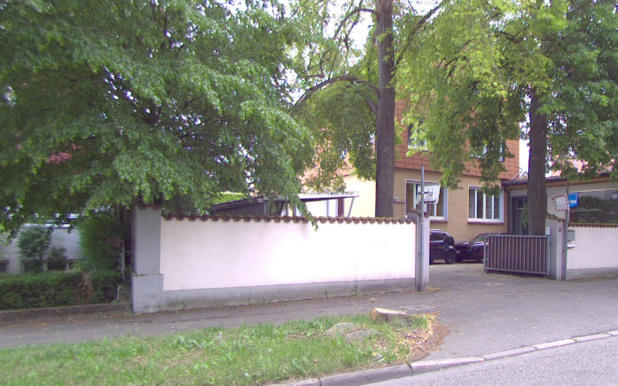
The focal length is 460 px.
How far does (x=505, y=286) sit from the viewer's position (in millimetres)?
11700

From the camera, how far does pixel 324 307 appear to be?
907 centimetres

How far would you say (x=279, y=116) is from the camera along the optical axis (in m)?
7.47

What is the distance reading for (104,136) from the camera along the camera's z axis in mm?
7558

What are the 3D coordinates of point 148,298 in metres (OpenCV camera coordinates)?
(-2.93, 1.87, 8.68)

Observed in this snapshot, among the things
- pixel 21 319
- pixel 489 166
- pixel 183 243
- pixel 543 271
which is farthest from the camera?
pixel 489 166

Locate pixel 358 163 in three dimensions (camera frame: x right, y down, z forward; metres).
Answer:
(1.63, -0.90, 14.98)

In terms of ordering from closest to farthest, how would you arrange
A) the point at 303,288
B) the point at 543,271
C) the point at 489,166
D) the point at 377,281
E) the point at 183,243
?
the point at 183,243
the point at 303,288
the point at 377,281
the point at 543,271
the point at 489,166

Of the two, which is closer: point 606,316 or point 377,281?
point 606,316

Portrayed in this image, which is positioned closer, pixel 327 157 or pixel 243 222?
pixel 243 222

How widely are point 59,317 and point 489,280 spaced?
10683mm

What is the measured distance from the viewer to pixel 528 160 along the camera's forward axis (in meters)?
15.7

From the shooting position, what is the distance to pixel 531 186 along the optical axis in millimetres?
15505

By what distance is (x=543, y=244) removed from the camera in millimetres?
14220

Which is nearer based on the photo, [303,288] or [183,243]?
[183,243]

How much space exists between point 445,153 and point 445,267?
422 centimetres

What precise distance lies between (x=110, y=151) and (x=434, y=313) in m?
6.51

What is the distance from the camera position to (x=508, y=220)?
2603 cm

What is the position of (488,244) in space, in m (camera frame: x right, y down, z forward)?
(6.41, 1.76, 15.95)

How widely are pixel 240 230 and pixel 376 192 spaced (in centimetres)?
464

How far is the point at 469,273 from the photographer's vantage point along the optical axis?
49.2ft

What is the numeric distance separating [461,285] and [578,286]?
3.29m

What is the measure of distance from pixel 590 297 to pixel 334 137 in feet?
26.7
